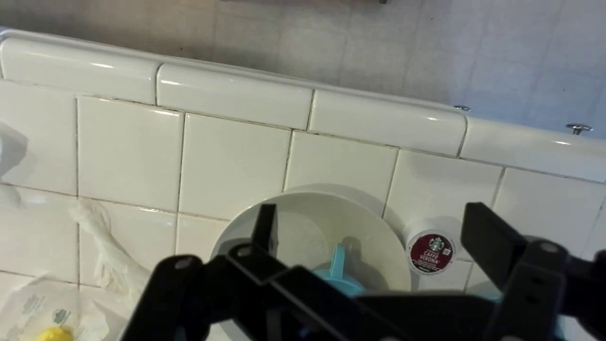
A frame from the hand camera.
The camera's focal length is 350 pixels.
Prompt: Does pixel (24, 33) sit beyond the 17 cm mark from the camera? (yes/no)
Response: Yes.

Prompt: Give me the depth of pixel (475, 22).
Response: The camera is 113.7 cm from pixel (475, 22).

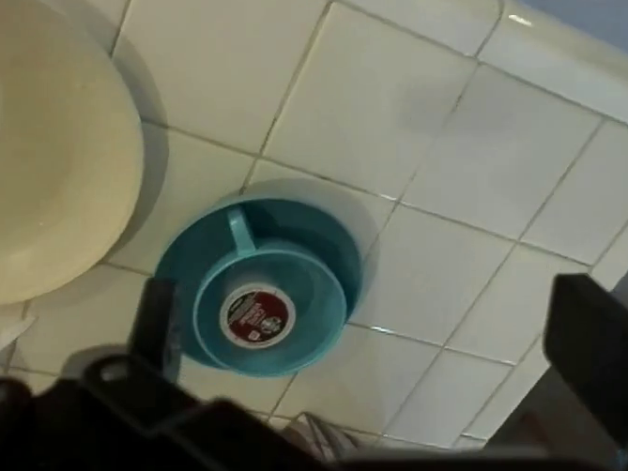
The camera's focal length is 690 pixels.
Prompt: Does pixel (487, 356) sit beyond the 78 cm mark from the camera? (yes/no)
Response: No.

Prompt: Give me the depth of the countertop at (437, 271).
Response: The camera is 54.5 cm from the countertop at (437, 271).

